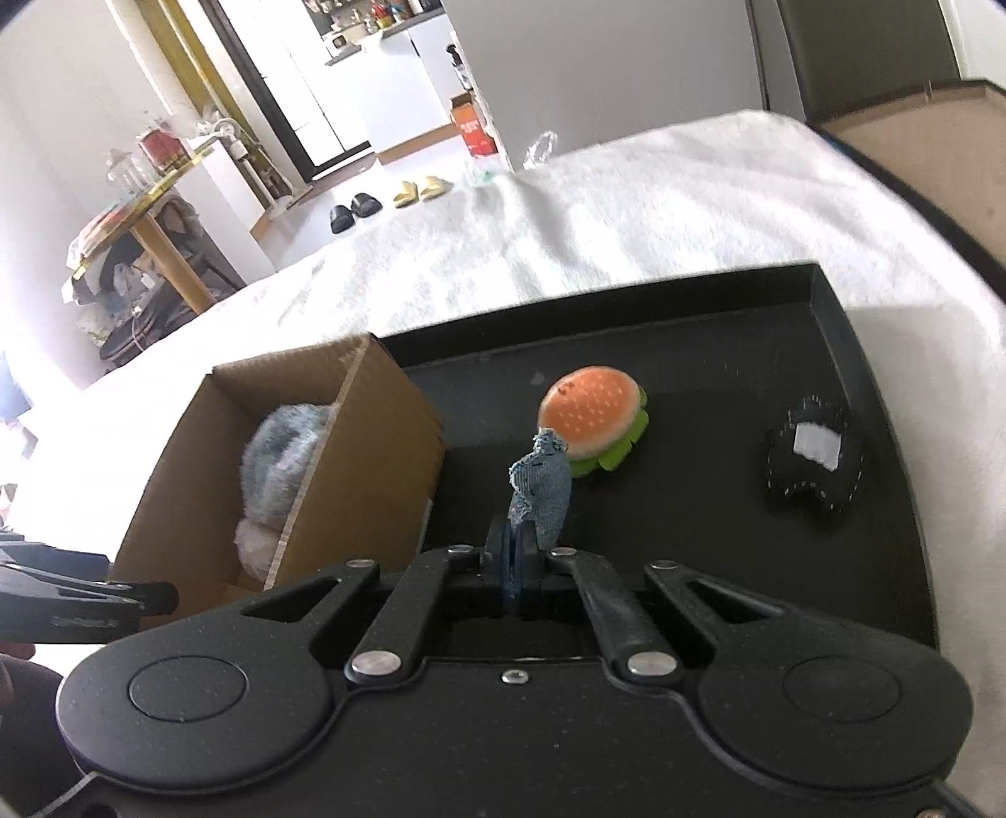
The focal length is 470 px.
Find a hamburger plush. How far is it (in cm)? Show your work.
Pixel: (595, 407)
Edges: (567, 375), (625, 457)
Apparent size = √((625 − 567)² + (457 − 375)²) = 100 px
True size ≈ 4.9 cm
Distance from the camera = focal length × true size / apparent size = 470 × 4.9 / 100 = 23.0 cm
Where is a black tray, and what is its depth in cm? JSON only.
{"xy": [724, 350], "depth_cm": 23.5}
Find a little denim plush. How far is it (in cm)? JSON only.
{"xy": [539, 478], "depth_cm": 13.5}
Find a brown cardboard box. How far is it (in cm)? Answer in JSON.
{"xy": [368, 487], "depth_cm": 18.7}
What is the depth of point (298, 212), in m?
2.287
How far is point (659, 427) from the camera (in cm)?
22.3
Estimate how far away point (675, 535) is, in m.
0.186
